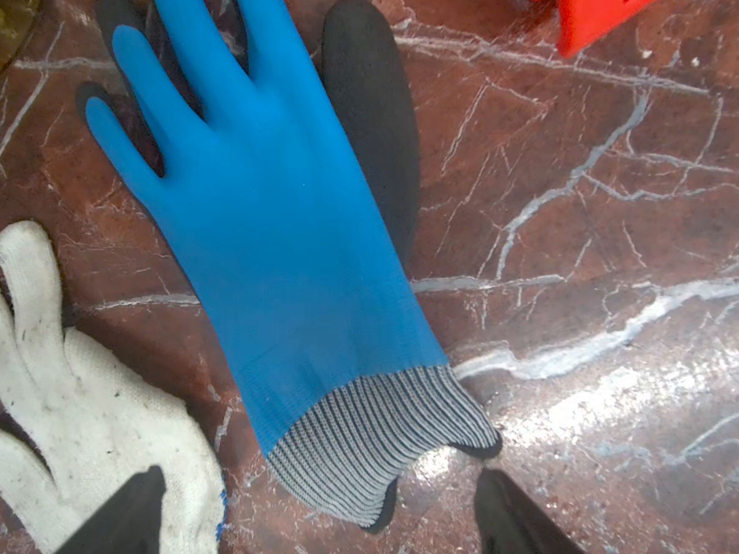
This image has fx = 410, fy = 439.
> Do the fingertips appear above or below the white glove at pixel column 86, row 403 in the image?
The fingertips appear below the white glove at pixel column 86, row 403 in the image.
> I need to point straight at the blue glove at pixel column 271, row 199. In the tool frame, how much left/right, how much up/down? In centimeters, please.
To line the gripper up with the blue glove at pixel column 271, row 199 in its own frame, it should move 1.6 cm to the left and 3.8 cm up.
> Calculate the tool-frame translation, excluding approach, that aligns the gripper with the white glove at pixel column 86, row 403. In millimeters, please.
Aligning the claw with the white glove at pixel column 86, row 403 in the tool frame takes 106 mm to the left and 54 mm down.
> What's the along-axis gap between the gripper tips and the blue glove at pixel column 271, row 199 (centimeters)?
Depth-wise, along the approach, the blue glove at pixel column 271, row 199 lies in front of the fingers by 8.2 cm.
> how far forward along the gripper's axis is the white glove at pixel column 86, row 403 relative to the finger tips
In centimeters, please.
To be level with the white glove at pixel column 86, row 403, the gripper must still advance 7.9 cm.
